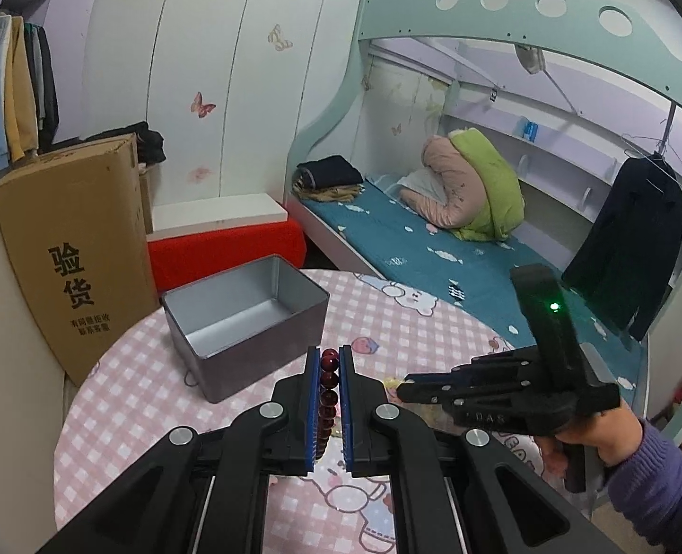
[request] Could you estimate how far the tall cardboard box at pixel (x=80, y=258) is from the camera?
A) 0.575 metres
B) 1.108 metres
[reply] A
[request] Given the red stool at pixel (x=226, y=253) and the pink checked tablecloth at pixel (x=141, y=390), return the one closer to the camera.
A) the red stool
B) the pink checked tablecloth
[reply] B
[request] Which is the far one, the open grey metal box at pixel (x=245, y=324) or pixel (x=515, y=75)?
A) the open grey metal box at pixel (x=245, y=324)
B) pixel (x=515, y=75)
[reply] B
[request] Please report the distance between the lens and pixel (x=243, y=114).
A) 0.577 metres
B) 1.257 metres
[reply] B
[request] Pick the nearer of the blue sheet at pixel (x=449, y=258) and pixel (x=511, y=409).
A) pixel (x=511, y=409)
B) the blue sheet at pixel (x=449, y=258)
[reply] A
